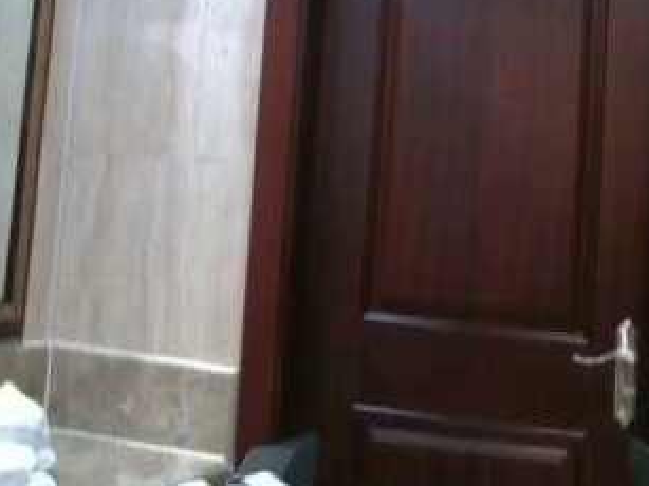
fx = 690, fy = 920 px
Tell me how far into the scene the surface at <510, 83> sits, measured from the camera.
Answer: Maybe 1.305 metres.
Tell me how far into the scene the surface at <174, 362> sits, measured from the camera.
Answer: Maybe 1.291 metres.
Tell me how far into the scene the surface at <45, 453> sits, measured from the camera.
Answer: Maybe 1.026 metres.
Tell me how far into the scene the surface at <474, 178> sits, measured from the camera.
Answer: Maybe 1.310 metres.
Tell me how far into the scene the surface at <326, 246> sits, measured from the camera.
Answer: Maybe 1.369 metres.
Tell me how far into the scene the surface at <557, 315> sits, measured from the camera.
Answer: Maybe 1.251 metres.
